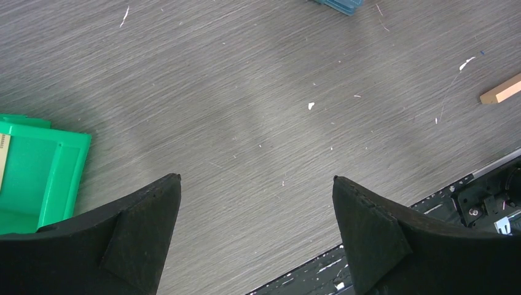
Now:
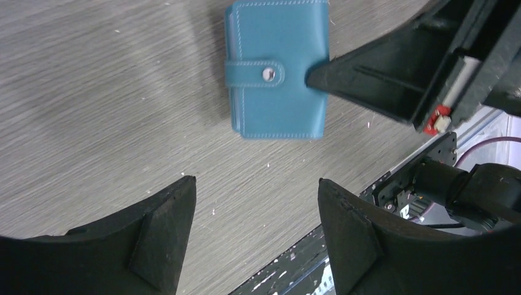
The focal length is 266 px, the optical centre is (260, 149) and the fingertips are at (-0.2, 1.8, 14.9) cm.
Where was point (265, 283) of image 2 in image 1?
[330, 269]
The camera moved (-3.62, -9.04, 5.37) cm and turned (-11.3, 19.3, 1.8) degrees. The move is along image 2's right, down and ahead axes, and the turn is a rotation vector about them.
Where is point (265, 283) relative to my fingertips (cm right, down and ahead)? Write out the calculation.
Same point in image 1: (330, 269)
Lens distortion: small
With the camera's turn undone = (330, 269) rotated by (11.3, -19.3, -1.8) degrees = (240, 207)
Parallax in y = 207 − 283 = -76 px
Pixels from centre = 207 − 149 = 58 px
Depth = (focal length × move down − pixels from centre × move ahead) ÷ parallax = (266 × (-9.04) − 58 × 5.37) ÷ (-76) = (-2404.64 − 311.46) ÷ (-76) = -2716.1 ÷ (-76) = 35.7 cm
Right of the camera = (x − centre x) × depth ÷ focal length = (265 − 260) × 35.7 ÷ 266 = 0.7 cm
Down from the camera = (y − centre y) × depth ÷ focal length = (283 − 149) × 35.7 ÷ 266 = 18.0 cm
Offset = (right, down, depth) − fingertips = (0.7, 18.0, 35.7) − (-0.2, 1.8, 14.9) = (0.9, 16.2, 20.8) cm
Between the fingers? no
